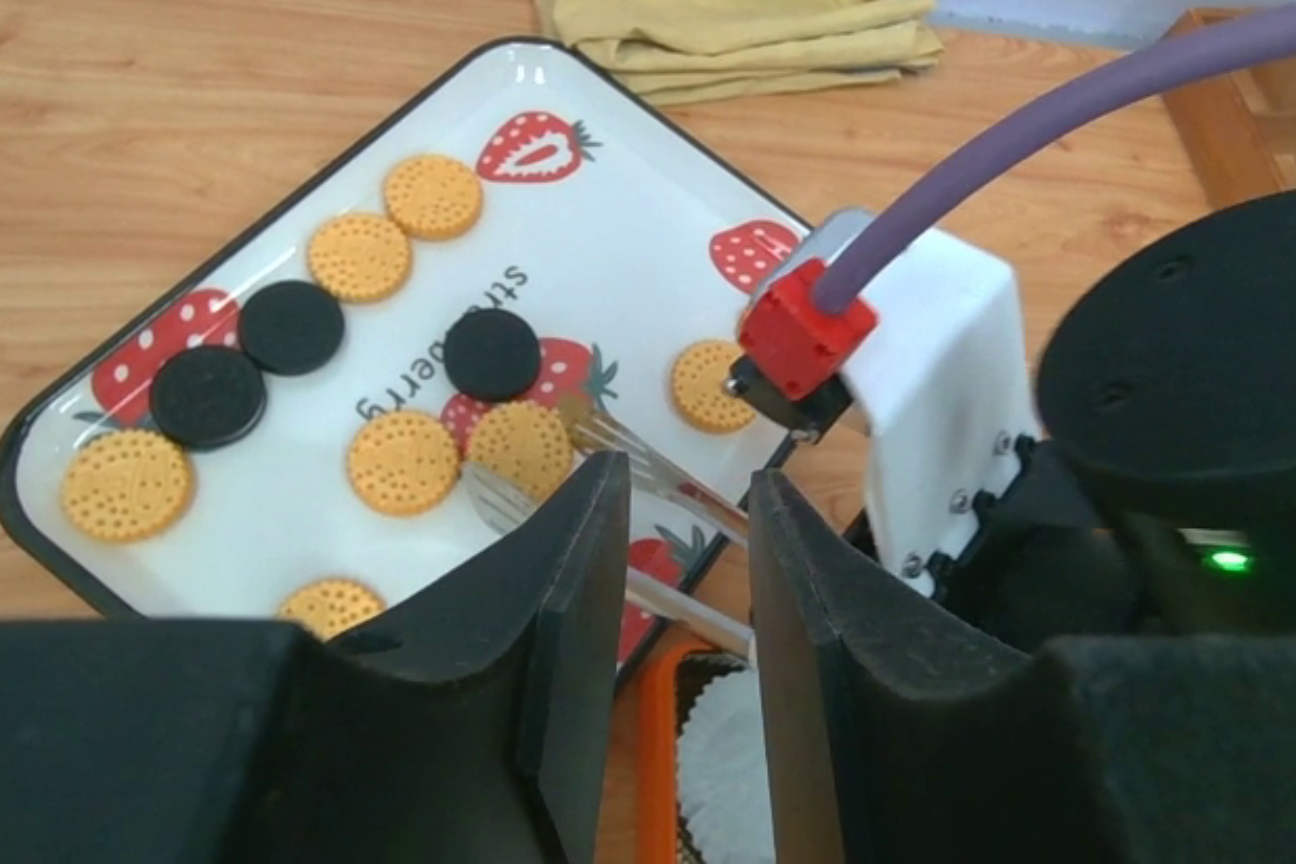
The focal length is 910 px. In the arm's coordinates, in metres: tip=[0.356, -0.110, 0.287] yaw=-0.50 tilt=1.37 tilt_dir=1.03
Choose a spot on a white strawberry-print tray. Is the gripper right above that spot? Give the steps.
White strawberry-print tray: at (619, 244)
Where the gripper would land: (554, 702)
Gap right in the picture ≈ 0.013 m
Gap up in the picture ≈ 0.229 m
Picture right, in the arm's axes = (cos(yaw), sin(yaw)) = (cos(-0.50), sin(-0.50)) = (0.878, -0.479)
Picture up, in the arm's axes = (-sin(yaw), cos(yaw)) = (0.479, 0.878)
Move = gap right × picture right + gap up × picture up = 0.013 × (0.878, -0.479) + 0.229 × (0.479, 0.878) = (0.121, 0.195) m
New position = tip + move = (0.356, -0.110) + (0.121, 0.195) = (0.477, 0.085) m
Distance to move = √(0.121² + 0.195²) = 0.229 m
Lined up (within 0.02 m)? 0.229 ≥ 0.02, so no
